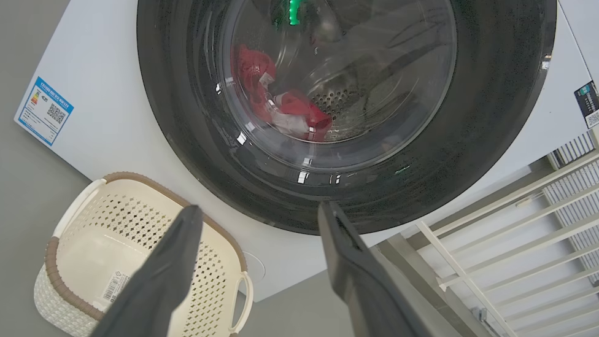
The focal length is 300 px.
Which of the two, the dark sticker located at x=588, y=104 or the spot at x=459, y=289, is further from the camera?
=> spot at x=459, y=289
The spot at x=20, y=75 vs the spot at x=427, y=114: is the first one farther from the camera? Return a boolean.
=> True
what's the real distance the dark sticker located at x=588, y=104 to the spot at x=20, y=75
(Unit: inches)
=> 35.3
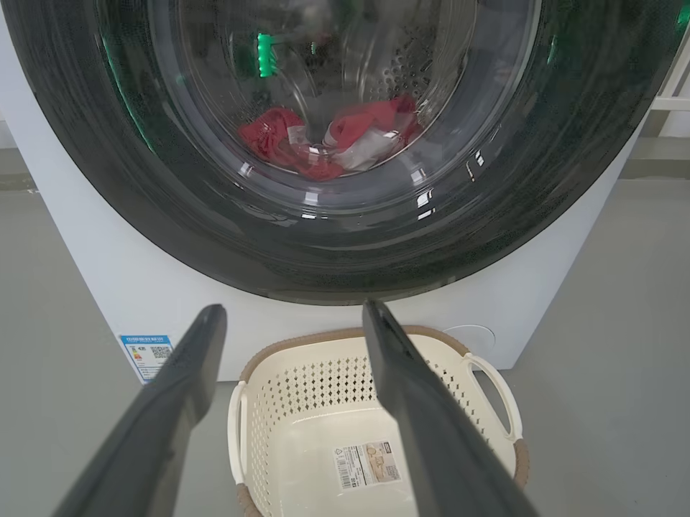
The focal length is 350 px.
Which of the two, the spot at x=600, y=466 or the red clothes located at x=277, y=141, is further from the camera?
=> spot at x=600, y=466
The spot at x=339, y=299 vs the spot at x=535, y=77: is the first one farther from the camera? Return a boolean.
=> True
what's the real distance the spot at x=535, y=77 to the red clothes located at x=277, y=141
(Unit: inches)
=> 9.6
